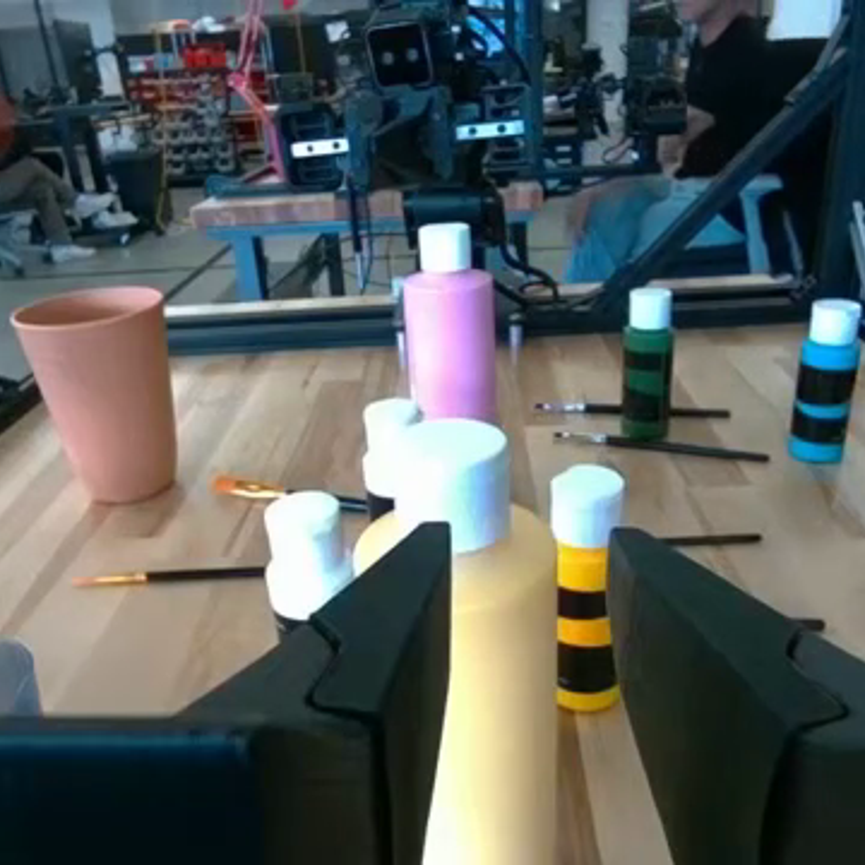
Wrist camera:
Longest side of the orange cup — how long?
5.3 inches
If I'm looking through this camera, how far away is the orange cup?
17.1 inches
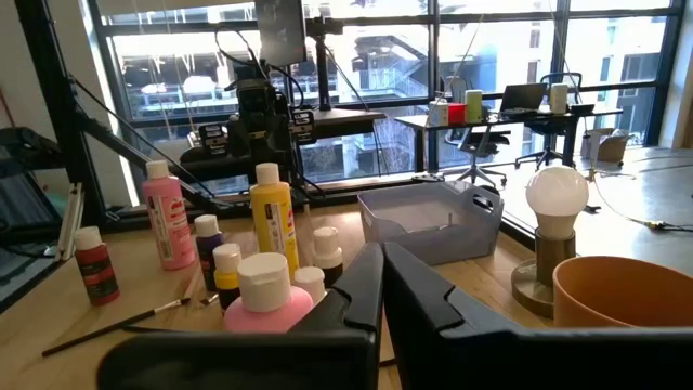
Longest side of the pink bottle @ x=167, y=216 — how long?
6.5 inches
If I'm looking through this camera, how far away is the pink bottle @ x=167, y=216?
20.3 inches
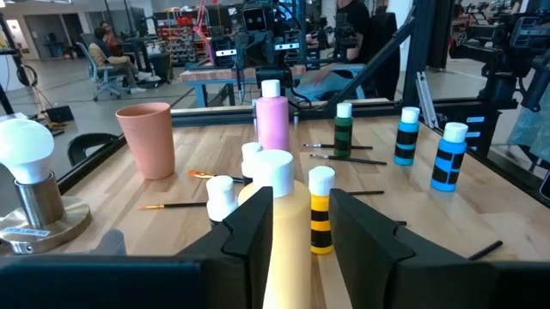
If I'm looking through this camera, how far away is the orange cup?
17.1 inches
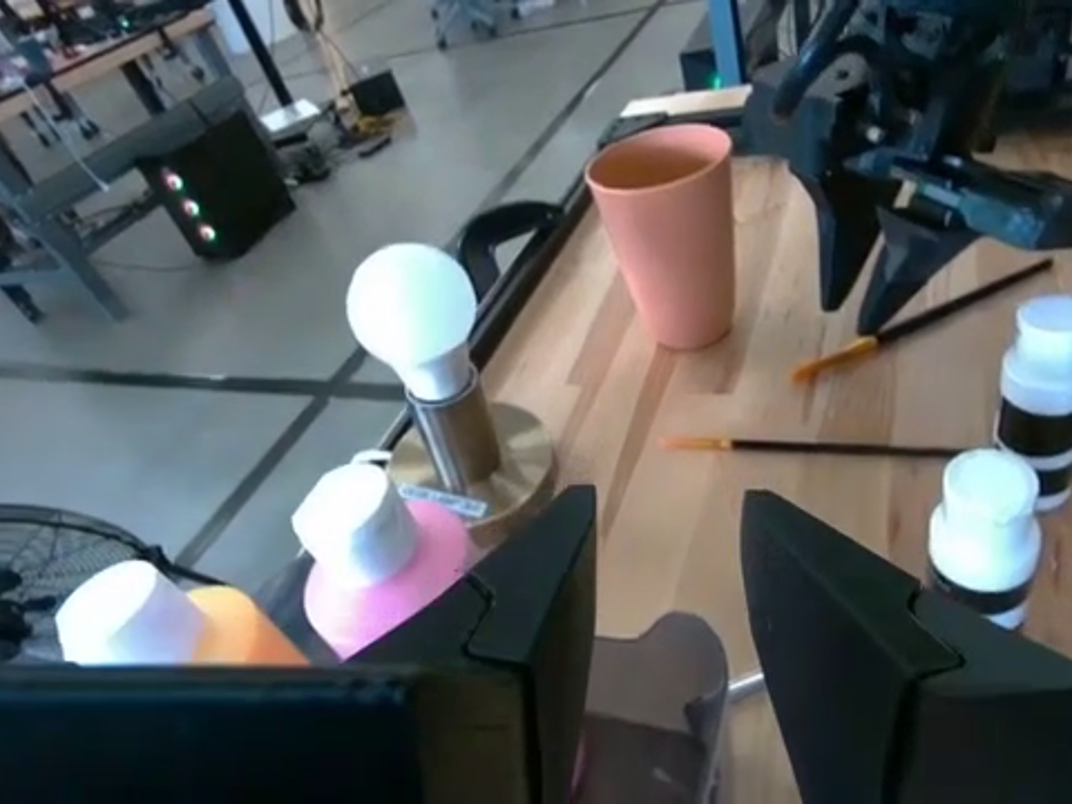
If I'm looking through this camera, how far away is the white cap @ x=128, y=617?
7.2 inches
